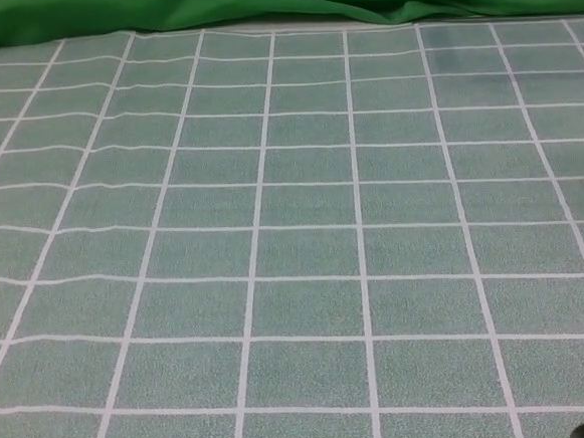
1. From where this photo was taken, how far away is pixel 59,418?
Close to 0.319m.
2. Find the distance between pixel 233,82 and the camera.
Pixel 233,82 sits about 0.550m away.
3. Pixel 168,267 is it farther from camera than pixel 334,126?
nope
